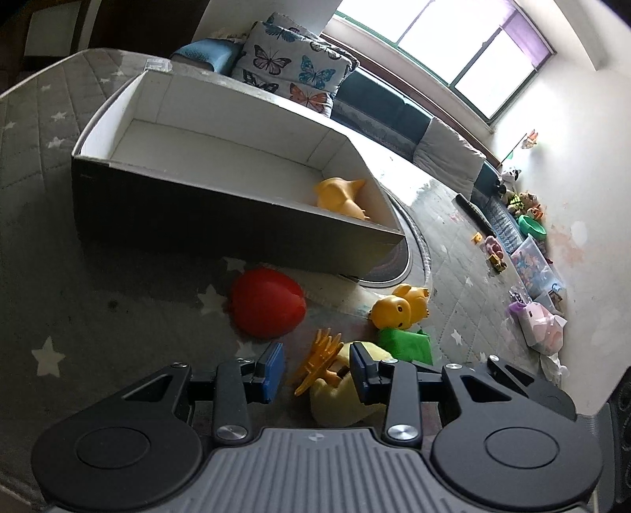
Knock the yellow plush chick at (402, 309) into the red ball at (268, 305): which way does the red ball at (268, 305) go on camera, right or left?
Answer: left
If this photo were printed as a transparency, would the white-lined cardboard box at (180, 163) appear on the right or left when viewed face-down?
Answer: right
If the plastic bin at (537, 276) were pushed directly toward the centre of the photo, which way would it move in the image, right or left?
Answer: left
If the camera pans left, does the plastic bin at (537, 276) leave the frame earlier or later than whatever is at the centre right now?
Answer: earlier
